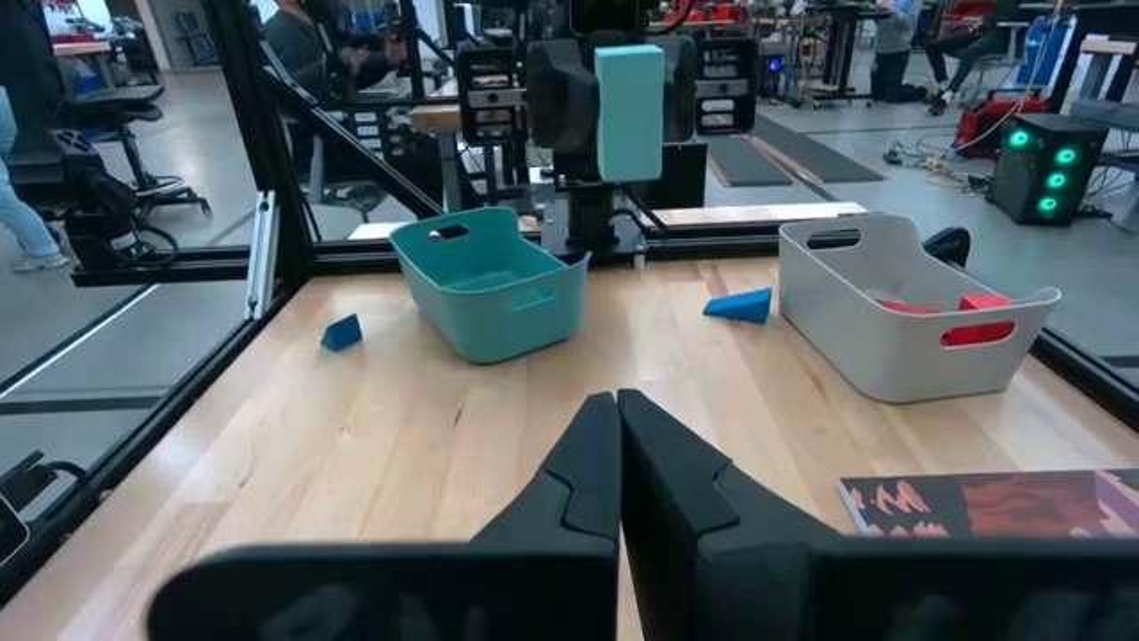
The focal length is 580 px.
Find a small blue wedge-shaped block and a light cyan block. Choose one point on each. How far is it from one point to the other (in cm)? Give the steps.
Small blue wedge-shaped block: at (744, 305), depth ~ 55.6 cm
Light cyan block: at (627, 64), depth ~ 26.7 cm
Gap across the image ~ 17.9 cm
Depth gap = 55.6 - 26.7 = 28.9 cm
Total distance = sqrt(gap across the image**2 + depth gap**2) = sqrt(17.9**2 + 28.9**2) = 34.0 cm
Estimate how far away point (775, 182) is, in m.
3.492
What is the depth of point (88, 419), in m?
1.825
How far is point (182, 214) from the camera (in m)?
3.311
